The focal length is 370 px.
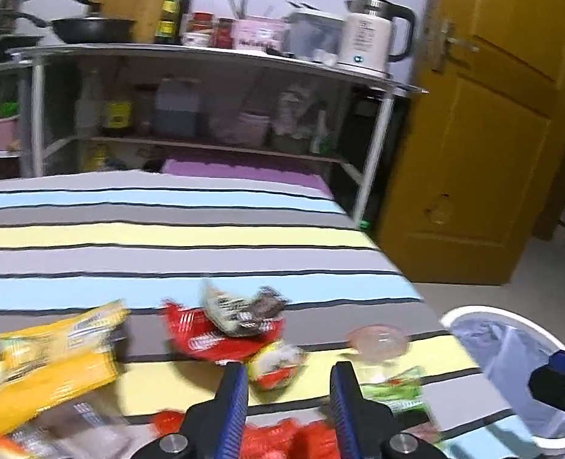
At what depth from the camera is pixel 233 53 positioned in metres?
0.884

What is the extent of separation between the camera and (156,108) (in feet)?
3.896

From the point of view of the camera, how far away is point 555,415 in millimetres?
346

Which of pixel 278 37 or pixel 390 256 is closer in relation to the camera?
pixel 278 37

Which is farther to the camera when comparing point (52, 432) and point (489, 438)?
point (489, 438)

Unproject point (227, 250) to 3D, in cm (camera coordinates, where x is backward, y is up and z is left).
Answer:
(-39.0, -2.2, 5.8)

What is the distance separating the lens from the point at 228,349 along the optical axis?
0.232 metres

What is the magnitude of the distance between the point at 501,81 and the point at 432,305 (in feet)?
2.894

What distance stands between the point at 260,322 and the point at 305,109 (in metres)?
1.106

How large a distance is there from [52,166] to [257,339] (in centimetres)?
111.9

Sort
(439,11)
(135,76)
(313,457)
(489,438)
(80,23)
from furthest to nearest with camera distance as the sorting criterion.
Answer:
(135,76), (439,11), (80,23), (489,438), (313,457)

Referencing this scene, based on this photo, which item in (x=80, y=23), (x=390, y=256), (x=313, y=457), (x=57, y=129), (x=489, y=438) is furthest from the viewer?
(x=390, y=256)

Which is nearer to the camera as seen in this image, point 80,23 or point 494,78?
point 80,23

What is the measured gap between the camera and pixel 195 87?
1190 millimetres

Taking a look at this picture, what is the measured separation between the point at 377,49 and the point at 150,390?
0.992m

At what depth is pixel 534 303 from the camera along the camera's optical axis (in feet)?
4.873

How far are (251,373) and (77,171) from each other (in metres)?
1.360

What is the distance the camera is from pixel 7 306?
246 millimetres

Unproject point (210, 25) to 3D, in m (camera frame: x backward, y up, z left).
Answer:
(-1.160, 0.729, 0.255)

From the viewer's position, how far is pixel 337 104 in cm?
138.3

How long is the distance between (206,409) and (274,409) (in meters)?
0.150

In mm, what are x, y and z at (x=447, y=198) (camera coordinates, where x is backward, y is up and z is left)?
(-1275, 126, -607)

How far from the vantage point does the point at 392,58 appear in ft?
3.168
